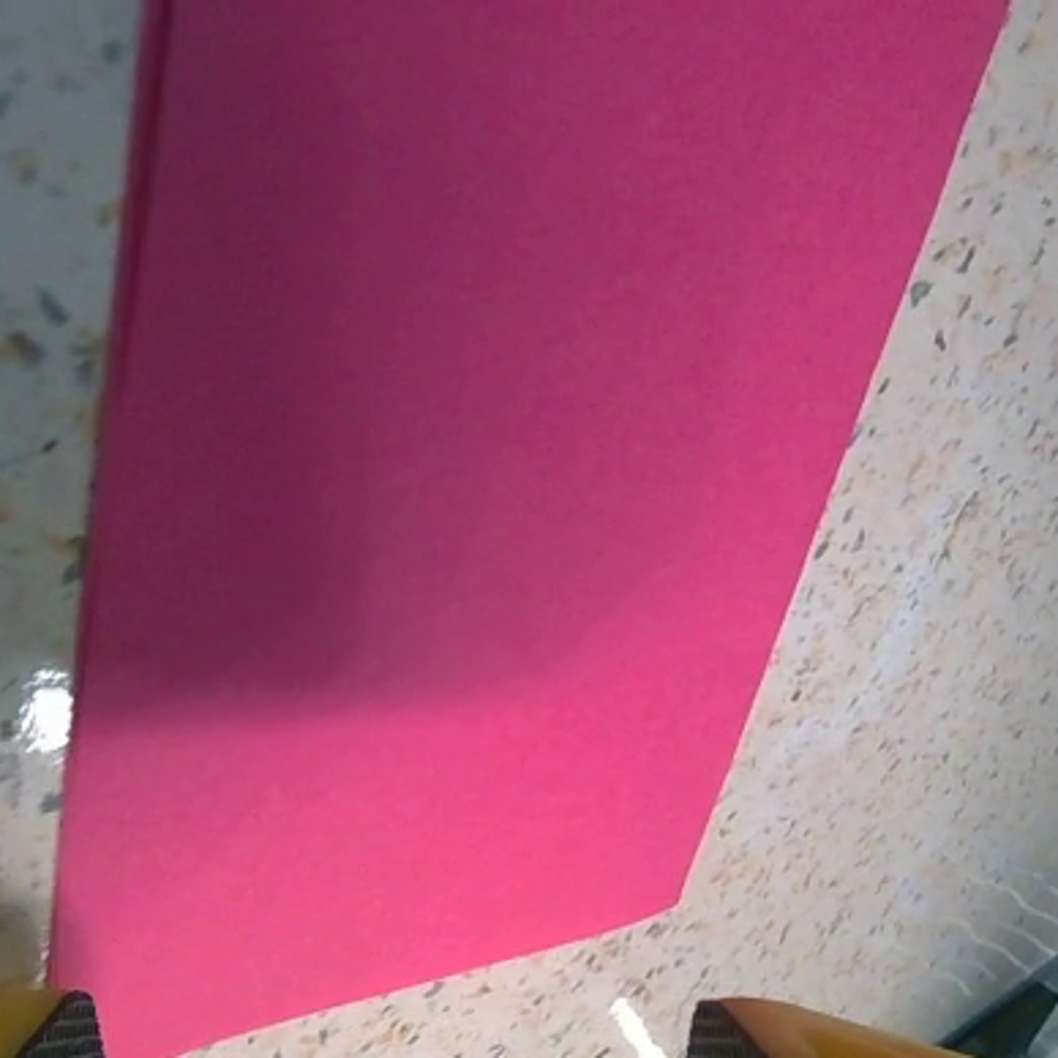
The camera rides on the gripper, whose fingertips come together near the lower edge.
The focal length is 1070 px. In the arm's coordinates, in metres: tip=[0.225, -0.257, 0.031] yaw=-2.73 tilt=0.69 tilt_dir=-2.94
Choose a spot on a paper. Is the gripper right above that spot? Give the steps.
Paper: pixel (462, 489)
Going straight down, the gripper lands at: (260, 896)
Offset right in the image ~ 0.025 m
Offset up in the image ~ 0.038 m
Image right, in the arm's axes = (cos(yaw), sin(yaw)) = (cos(-2.73), sin(-2.73)) = (-0.916, -0.400)
Image up, in the arm's axes = (-sin(yaw), cos(yaw)) = (0.400, -0.916)
Move = offset right * image right + offset up * image up = 0.025 * (-0.916, -0.400) + 0.038 * (0.400, -0.916) = (-0.008, -0.045) m
Target = tip + move = (0.225, -0.257) + (-0.008, -0.045) = (0.217, -0.302) m
Length of the move = sqrt((-0.008)**2 + (-0.045)**2) = 0.046 m
Lined up (within 0.02 m)? 0.046 >= 0.02, so no
